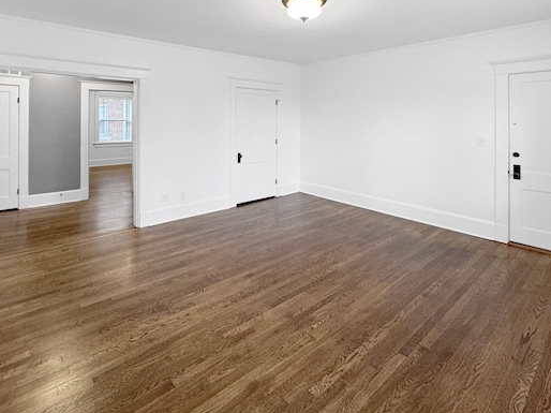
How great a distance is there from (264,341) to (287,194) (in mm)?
4786

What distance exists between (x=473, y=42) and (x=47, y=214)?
21.8 feet

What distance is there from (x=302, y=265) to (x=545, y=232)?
2917mm

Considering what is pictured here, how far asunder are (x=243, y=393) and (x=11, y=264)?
3047mm

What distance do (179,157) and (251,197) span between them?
1.69 metres

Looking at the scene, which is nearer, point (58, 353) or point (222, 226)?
point (58, 353)

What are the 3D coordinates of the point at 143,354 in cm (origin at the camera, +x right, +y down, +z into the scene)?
(-84, 94, 219)

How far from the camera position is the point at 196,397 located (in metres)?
1.86

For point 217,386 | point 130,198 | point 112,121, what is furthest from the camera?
point 112,121

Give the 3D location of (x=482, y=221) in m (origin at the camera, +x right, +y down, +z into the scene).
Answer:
(2.70, 0.19, 4.68)

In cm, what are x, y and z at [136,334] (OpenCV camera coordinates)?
(-97, 89, 240)

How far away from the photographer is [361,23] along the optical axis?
3.95m

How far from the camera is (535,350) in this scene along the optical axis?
94.1 inches

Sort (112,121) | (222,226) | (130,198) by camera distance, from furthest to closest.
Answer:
(112,121), (130,198), (222,226)

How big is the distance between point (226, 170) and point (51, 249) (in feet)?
9.43

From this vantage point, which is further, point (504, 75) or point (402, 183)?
point (402, 183)

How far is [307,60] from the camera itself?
6290 millimetres

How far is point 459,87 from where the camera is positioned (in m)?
4.66

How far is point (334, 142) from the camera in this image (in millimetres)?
6391

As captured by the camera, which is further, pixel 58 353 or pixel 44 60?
pixel 44 60

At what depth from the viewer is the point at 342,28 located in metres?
4.16

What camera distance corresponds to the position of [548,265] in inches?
150

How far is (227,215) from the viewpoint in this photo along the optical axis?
5.58 metres
